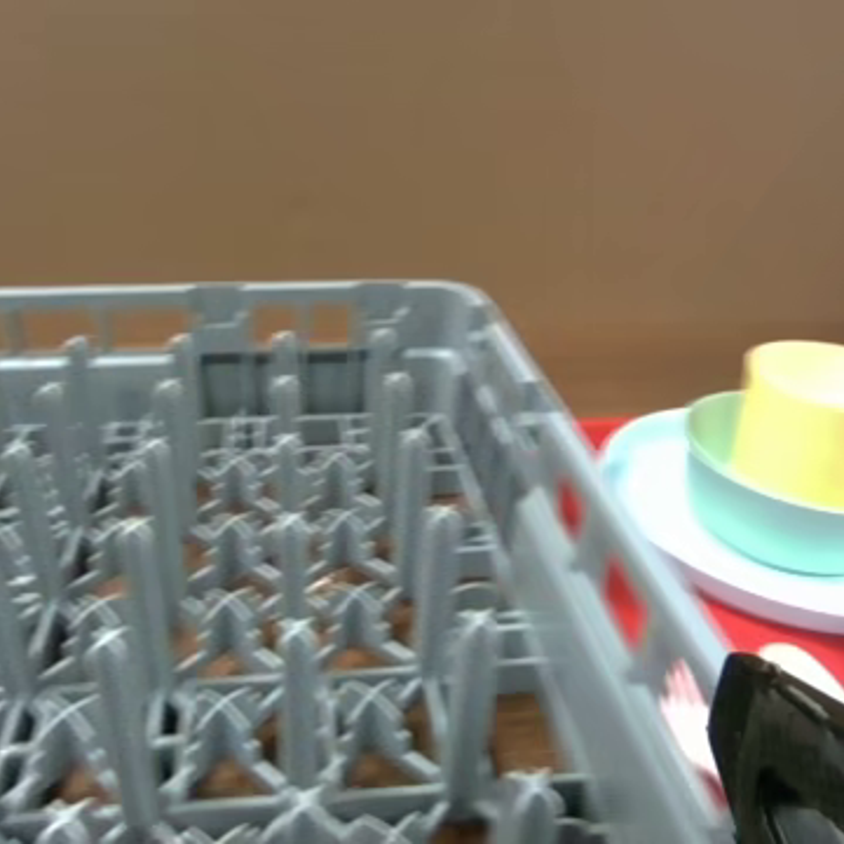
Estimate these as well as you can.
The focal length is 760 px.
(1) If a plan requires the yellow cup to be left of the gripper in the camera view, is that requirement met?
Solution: No
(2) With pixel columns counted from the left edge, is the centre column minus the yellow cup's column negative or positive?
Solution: Negative
